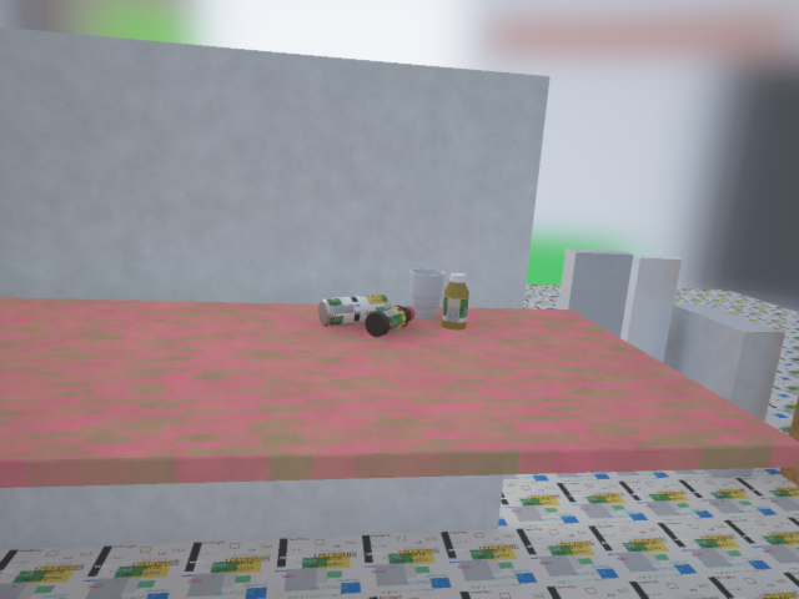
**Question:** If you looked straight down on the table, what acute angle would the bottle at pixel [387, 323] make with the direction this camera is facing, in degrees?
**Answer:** 32 deg

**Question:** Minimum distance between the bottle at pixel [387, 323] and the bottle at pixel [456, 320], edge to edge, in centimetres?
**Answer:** 5 cm

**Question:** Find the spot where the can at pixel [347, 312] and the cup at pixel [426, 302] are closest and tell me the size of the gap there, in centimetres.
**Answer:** 6 cm

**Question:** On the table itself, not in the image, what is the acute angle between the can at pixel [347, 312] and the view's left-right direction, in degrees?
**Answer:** 29 deg

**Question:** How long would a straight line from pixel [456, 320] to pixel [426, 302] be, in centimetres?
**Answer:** 8 cm

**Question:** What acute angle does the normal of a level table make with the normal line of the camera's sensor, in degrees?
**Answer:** 76 deg

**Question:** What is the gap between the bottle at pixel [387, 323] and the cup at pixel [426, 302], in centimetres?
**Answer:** 4 cm

